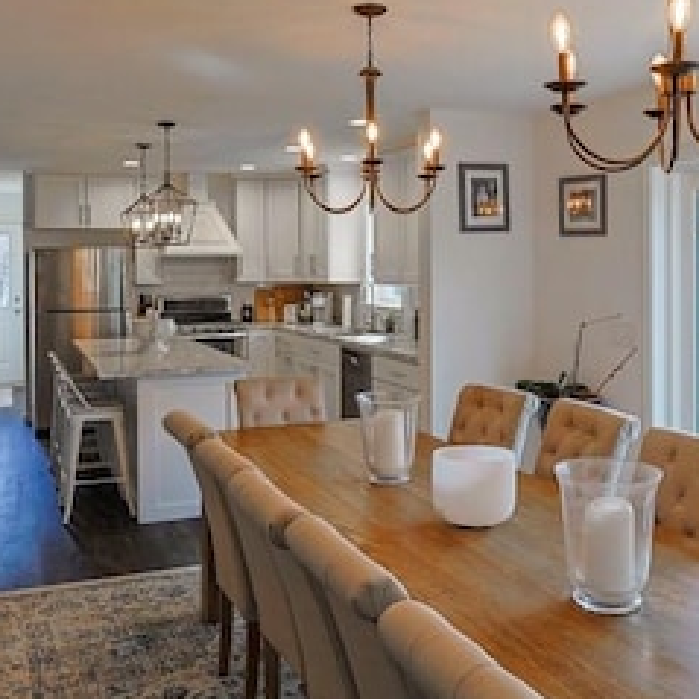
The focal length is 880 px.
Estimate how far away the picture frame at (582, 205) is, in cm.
495.7
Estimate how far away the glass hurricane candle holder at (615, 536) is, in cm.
181.0
